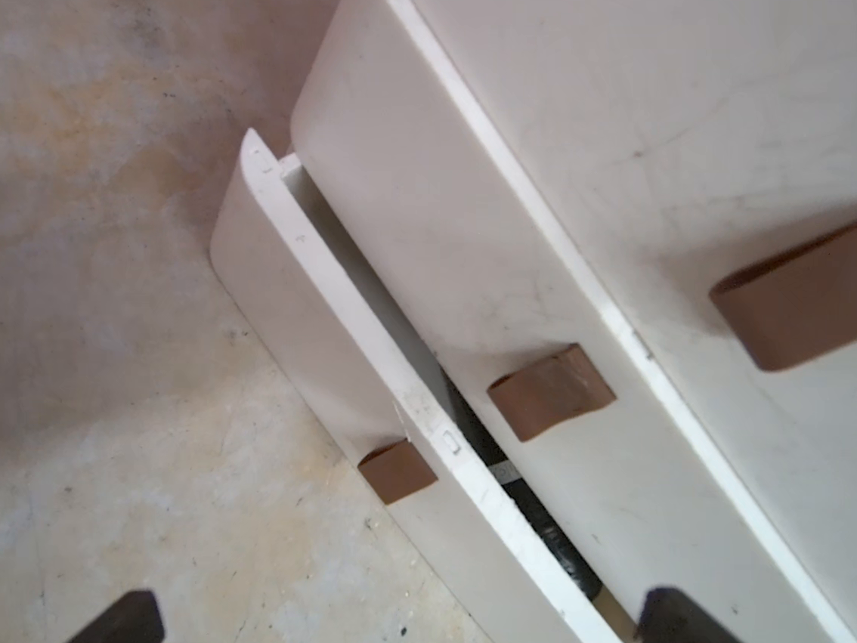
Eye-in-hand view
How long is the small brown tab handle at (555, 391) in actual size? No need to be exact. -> 3cm
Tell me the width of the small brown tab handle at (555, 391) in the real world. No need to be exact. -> 2cm
